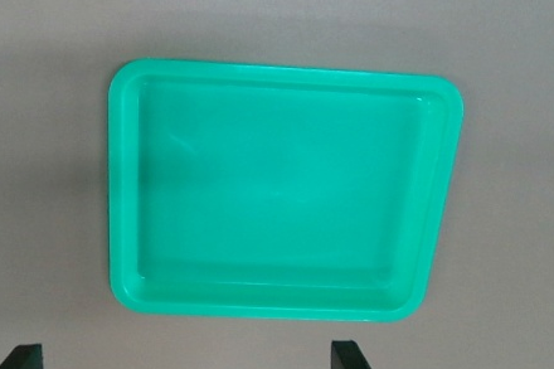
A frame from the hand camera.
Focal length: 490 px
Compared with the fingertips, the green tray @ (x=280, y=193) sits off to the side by 3.0 in right.
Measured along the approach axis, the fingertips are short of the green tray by 13.4 in.
